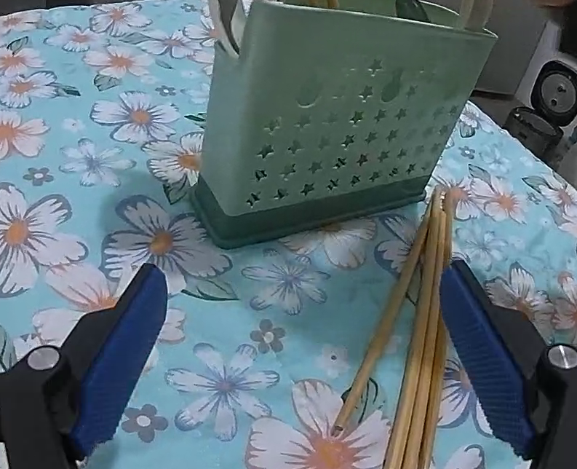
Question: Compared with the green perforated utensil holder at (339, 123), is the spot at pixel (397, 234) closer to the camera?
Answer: No.

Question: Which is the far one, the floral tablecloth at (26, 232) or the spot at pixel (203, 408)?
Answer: The floral tablecloth at (26, 232).

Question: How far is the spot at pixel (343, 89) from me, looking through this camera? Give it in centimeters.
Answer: 22 centimeters.

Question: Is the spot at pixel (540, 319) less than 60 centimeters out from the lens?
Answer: Yes.

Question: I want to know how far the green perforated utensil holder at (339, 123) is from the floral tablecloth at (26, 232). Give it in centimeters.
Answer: 18 centimeters.

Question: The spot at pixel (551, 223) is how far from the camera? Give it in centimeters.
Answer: 36 centimeters.

